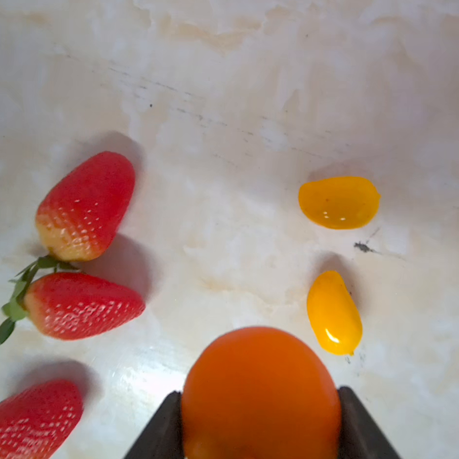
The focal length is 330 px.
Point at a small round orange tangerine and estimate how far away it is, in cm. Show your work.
Location: (260, 405)
Endpoints: (182, 420), (340, 420)
Apparent span = 340 - 182 = 158 px
Real span ≈ 3.9 cm
Distance = focal length · real span / apparent span = 330 · 3.9 / 158 = 8.1 cm
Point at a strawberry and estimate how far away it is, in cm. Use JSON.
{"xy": [30, 423], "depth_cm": 17.6}
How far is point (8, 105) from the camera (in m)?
0.197
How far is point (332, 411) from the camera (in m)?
0.082
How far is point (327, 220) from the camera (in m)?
0.164
